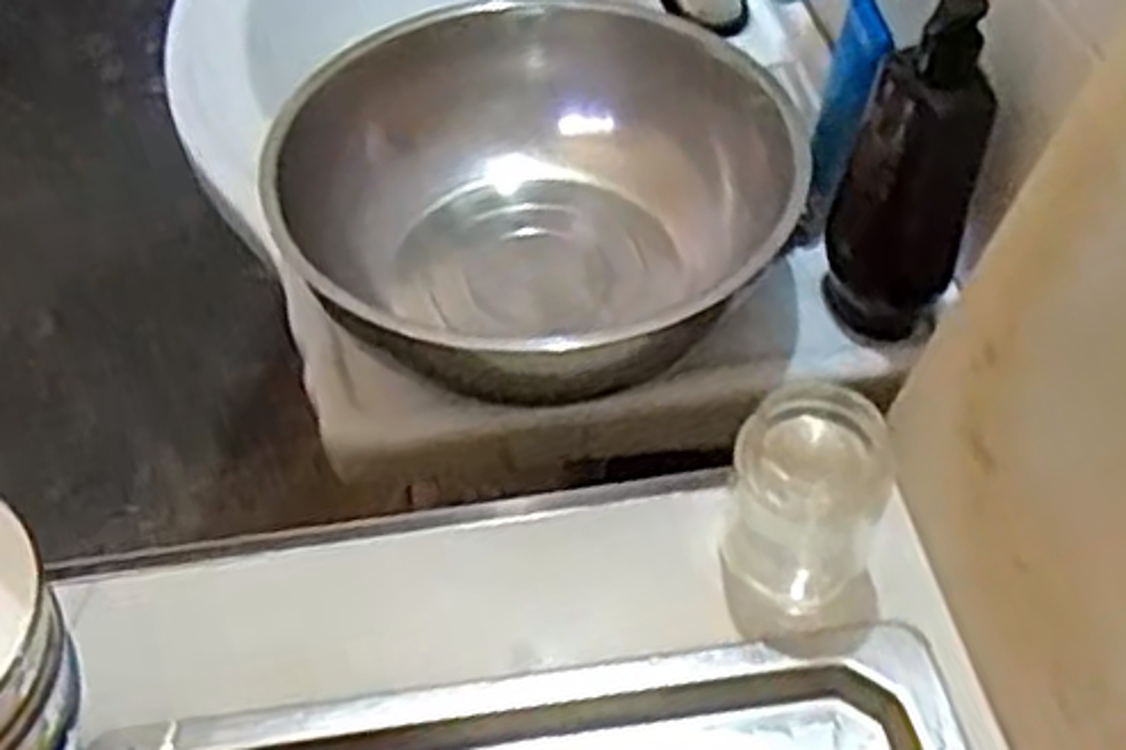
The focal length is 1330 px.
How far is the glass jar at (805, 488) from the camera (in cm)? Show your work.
Opposite edges: (825, 382), (790, 624)
Real size ≈ 12.0 cm
Apparent size = √((825 - 790)² + (624 - 382)²) = 245 px
Distance from the camera = focal length × real size / apparent size = 1330 × 12.0 / 245 = 65.1 cm
